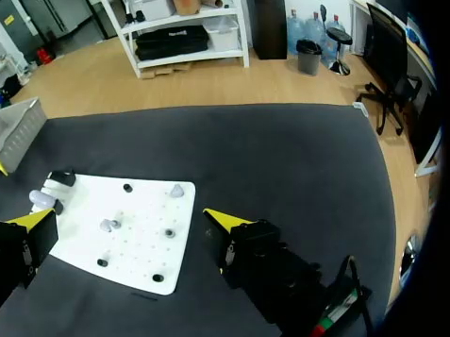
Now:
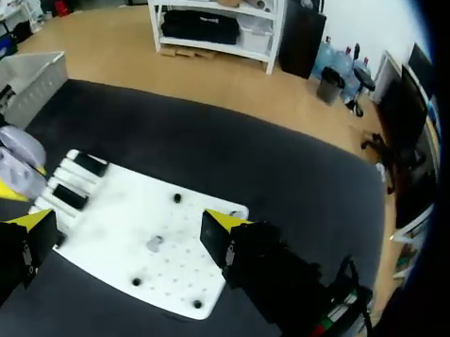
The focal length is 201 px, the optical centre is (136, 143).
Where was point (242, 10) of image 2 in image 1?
[204, 14]
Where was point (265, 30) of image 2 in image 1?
[231, 26]
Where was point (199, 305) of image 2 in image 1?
[160, 279]
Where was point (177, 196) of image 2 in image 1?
[127, 186]
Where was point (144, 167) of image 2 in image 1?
[105, 171]
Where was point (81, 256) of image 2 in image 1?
[58, 249]
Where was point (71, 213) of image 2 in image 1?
hidden
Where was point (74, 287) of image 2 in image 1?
[59, 278]
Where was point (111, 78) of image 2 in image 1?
[101, 113]
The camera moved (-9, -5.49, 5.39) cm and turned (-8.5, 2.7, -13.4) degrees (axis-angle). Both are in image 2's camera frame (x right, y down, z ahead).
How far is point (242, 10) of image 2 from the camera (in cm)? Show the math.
Same point in image 1: (204, 14)
Lens distortion: too large to triangulate
Estimated depth ≈ 116.0 cm
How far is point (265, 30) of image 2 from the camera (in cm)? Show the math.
Same point in image 1: (231, 26)
Lens distortion: too large to triangulate
Estimated depth ≈ 126.2 cm
